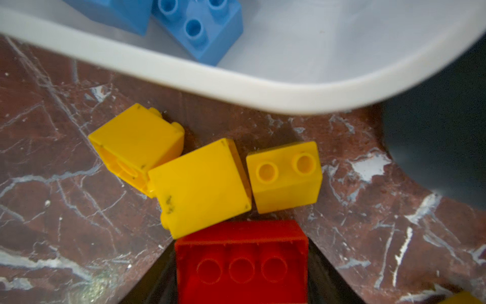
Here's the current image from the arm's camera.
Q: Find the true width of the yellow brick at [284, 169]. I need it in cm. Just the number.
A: 3.1
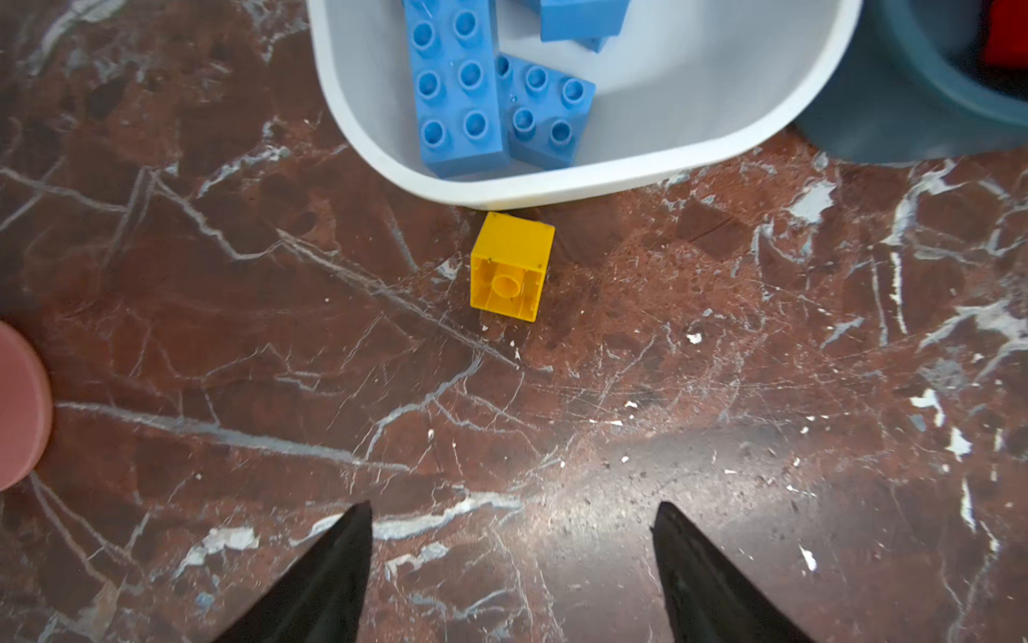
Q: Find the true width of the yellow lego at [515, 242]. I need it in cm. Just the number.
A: 3.2
